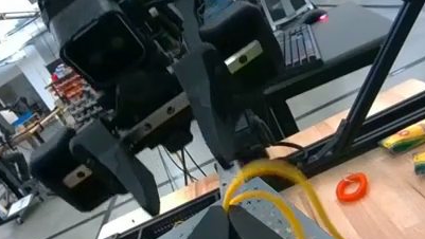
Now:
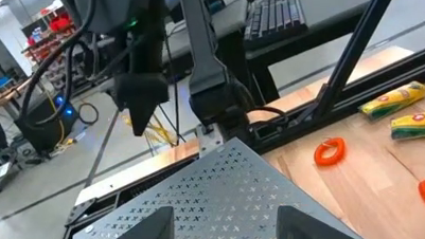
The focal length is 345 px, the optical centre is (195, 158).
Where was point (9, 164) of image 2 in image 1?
[30, 196]
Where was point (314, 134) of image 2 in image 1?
[335, 169]
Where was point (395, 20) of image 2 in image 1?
[413, 48]
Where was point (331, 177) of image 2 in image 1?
[354, 213]
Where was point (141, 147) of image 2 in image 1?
[160, 178]
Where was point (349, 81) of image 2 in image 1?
[368, 116]
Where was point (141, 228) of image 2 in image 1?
on the gripper
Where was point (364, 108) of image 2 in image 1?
[384, 142]
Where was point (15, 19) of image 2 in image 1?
[40, 57]
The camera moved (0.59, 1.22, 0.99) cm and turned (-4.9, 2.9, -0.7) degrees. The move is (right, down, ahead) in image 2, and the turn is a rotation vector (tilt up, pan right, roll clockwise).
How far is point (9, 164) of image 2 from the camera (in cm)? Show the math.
In image 1: (30, 196)
Lens distortion: small
With the camera's turn undone = (30, 196) rotated by (4.9, -2.9, 0.7) degrees = (9, 165)
Shift in y = 165 - 164 = 1 px, too small to triangulate
Depth: about 444.3 cm
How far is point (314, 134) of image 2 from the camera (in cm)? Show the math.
In image 1: (335, 169)
Lens distortion: small
With the camera's turn undone = (335, 169) rotated by (4.9, -2.9, 0.7) degrees = (315, 141)
Shift in y = 141 - 134 = 7 px, too small to triangulate
Depth: about 56.8 cm
